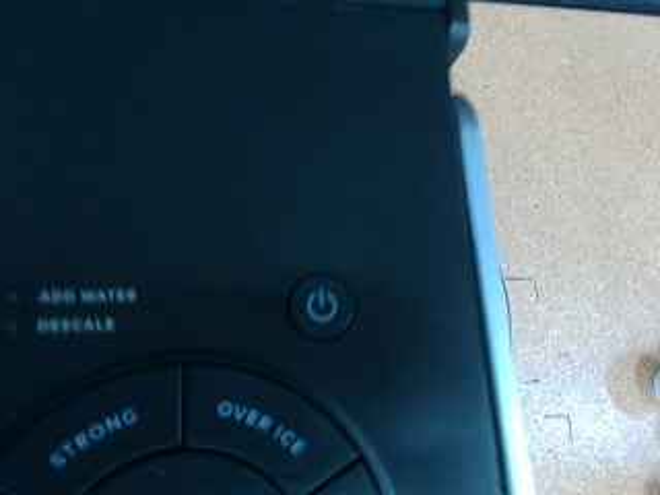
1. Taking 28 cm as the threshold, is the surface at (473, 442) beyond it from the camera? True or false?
false
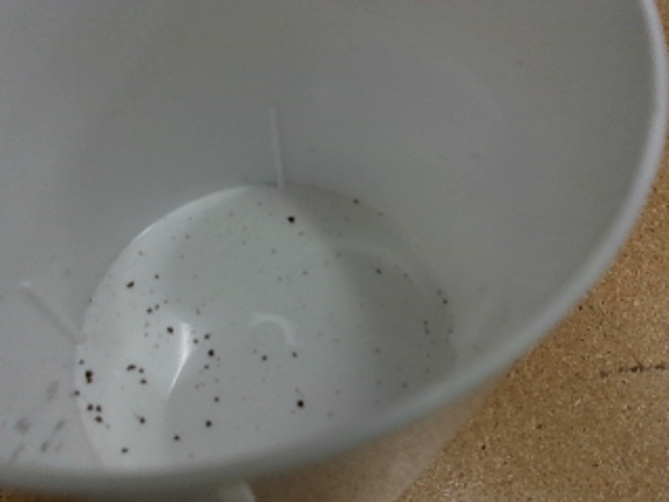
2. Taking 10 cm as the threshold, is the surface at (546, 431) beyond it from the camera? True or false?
true
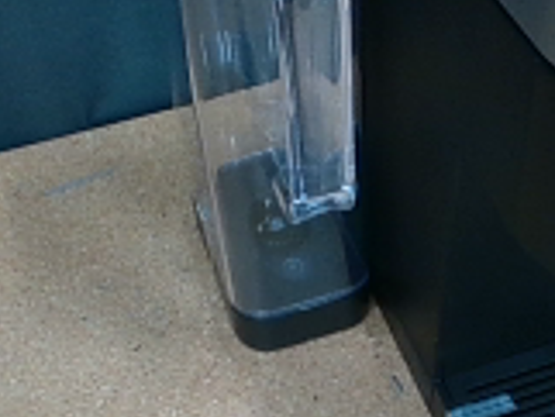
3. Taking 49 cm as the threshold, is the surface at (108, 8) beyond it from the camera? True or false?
true
